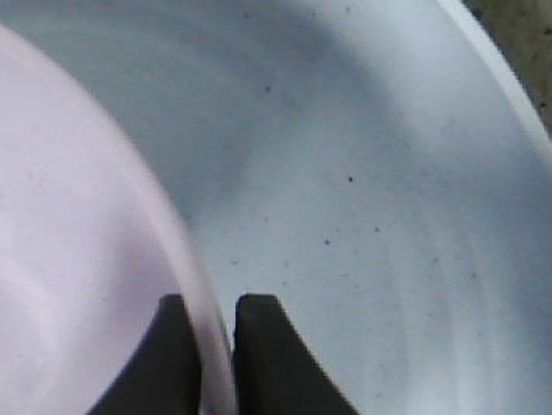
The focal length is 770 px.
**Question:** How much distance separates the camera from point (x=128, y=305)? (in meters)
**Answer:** 0.136 meters

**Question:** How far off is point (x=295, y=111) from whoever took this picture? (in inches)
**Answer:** 6.2 inches

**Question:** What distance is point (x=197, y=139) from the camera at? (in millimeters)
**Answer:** 161 millimeters

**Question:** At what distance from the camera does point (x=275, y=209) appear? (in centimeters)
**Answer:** 15.7 centimeters

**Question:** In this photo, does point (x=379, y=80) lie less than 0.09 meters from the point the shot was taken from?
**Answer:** no

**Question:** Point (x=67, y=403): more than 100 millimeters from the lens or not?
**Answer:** yes

